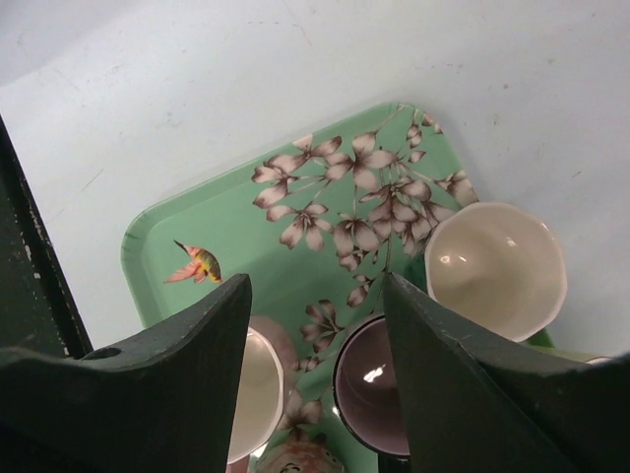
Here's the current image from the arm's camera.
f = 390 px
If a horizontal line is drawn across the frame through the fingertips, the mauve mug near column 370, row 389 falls below it.
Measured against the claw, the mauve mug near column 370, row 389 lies right.
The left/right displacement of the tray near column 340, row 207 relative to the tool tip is 0.02 m right.
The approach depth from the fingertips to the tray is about 0.16 m.
